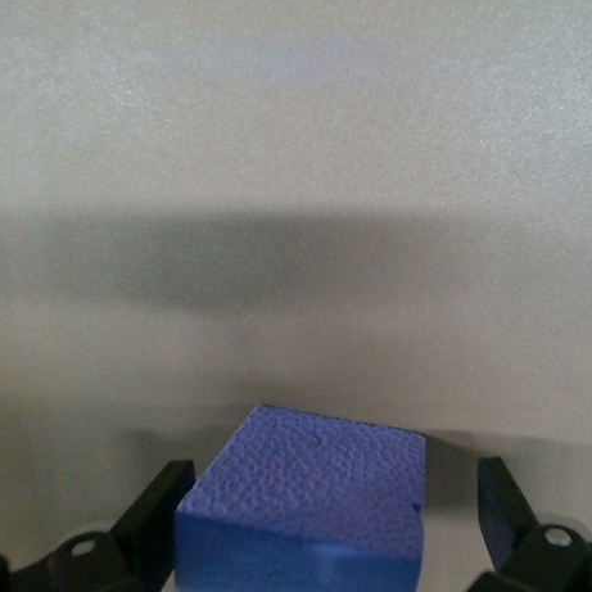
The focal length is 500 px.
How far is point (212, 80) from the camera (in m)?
0.149
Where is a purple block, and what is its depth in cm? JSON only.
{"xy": [306, 505], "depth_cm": 12.5}
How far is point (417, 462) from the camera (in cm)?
14.7
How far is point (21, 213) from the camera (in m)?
0.165
